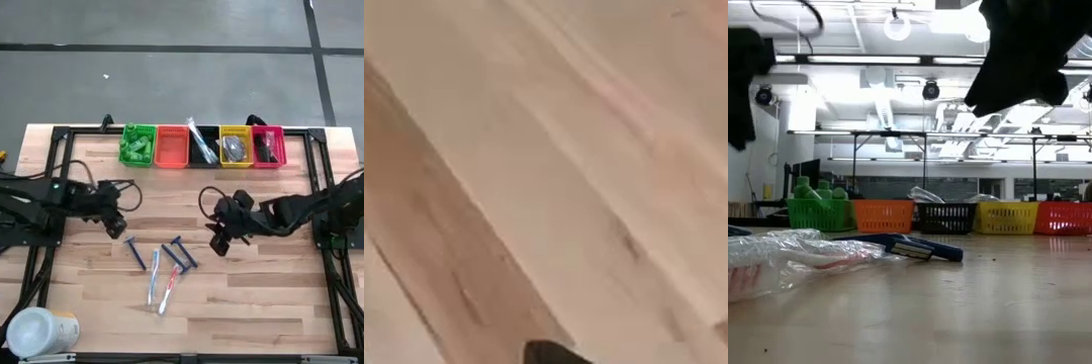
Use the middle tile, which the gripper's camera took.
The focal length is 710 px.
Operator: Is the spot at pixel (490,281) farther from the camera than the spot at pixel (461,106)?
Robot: no
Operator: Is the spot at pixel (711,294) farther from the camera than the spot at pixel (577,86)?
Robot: no
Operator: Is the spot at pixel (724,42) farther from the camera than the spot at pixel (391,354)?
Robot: yes
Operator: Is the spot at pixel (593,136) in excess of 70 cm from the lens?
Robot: no
